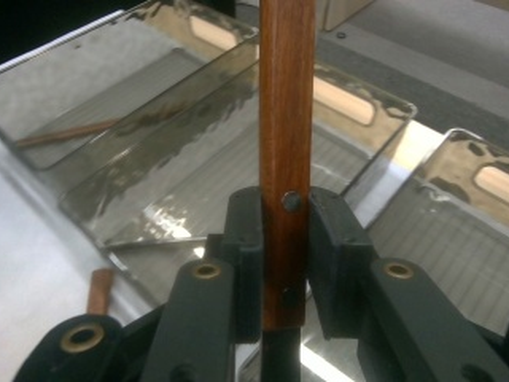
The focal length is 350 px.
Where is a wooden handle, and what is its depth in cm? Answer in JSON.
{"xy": [293, 123], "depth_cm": 8.7}
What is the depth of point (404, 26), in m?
1.79
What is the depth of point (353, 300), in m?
0.07
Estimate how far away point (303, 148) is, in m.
0.09
